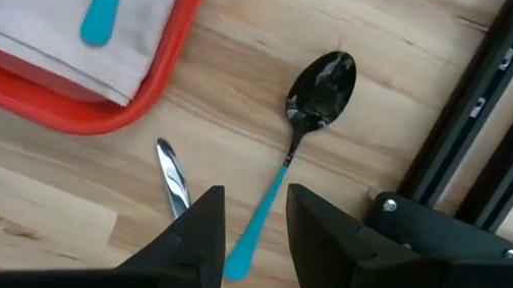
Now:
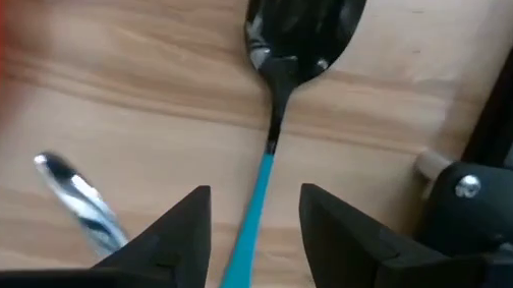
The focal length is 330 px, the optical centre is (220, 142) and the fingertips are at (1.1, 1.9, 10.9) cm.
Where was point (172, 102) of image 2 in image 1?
[238, 126]
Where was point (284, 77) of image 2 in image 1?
[302, 126]
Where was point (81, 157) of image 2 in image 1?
[180, 144]
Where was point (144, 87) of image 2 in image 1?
[226, 114]
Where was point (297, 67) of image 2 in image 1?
[310, 122]
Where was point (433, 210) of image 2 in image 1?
[370, 216]
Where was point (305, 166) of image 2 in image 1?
[305, 178]
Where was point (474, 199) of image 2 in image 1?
[392, 214]
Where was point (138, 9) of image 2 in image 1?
[235, 75]
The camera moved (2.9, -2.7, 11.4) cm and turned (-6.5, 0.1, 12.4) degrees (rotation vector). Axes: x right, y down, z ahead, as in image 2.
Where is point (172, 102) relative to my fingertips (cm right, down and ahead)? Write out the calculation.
Same point in image 1: (238, 126)
Lens distortion: small
With the camera's turn undone = (238, 126) rotated by (6.5, -0.1, -12.4) degrees = (230, 85)
Parallax in x = 230 - 172 = 58 px
Pixels from centre = 230 - 220 = 10 px
Depth = (focal length * move right - pixels from centre * move ahead) / parallax = (330 * 2.9 - 10 * 11.4) / 58 = (957 - 114) / 58 = 843 / 58 = 14.5 cm
Right of the camera = (x - centre x) * depth / focal length = (172 - 220) * 14.5 / 330 = -2.1 cm
Down from the camera = (y - centre y) * depth / focal length = (102 - 142) * 14.5 / 330 = -1.8 cm
From the fingertips = (right, down, depth) - fingertips = (-2.1, -1.8, 14.5) - (1.1, 1.9, 10.9) = (-3.2, -3.7, 3.6) cm
Would the fingertips close on that exact spot? no
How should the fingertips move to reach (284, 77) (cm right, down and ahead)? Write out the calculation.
Same point in image 1: (302, 126)
Lens distortion: small
With the camera's turn undone = (302, 126) rotated by (6.5, -0.1, -12.4) degrees = (293, 71)
Parallax in x = 293 - 284 = 9 px, too small to triangulate
Depth: about 13.8 cm
Right of the camera = (x - centre x) * depth / focal length = (284 - 220) * 13.8 / 330 = 2.7 cm
Down from the camera = (y - centre y) * depth / focal length = (77 - 142) * 13.8 / 330 = -2.7 cm
From the fingertips = (right, down, depth) - fingertips = (2.7, -2.7, 13.8) - (1.1, 1.9, 10.9) = (1.6, -4.6, 2.9) cm
Would the fingertips close on that exact spot? no
